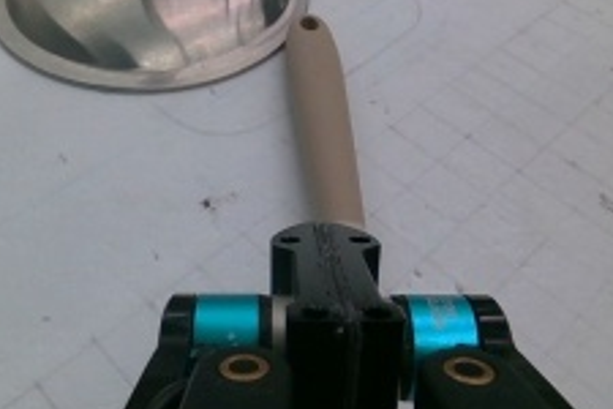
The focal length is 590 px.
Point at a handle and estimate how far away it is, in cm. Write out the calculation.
Pixel: (322, 134)
Edges: (294, 128), (350, 120)
Size in the image = √((350 - 294)² + (128 - 120)²) = 57 px
Real size ≈ 2.1 cm
Distance = focal length · real size / size in the image = 590 · 2.1 / 57 = 21.7 cm
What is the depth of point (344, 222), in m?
0.194
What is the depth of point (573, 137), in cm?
23.4
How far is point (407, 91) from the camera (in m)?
0.246
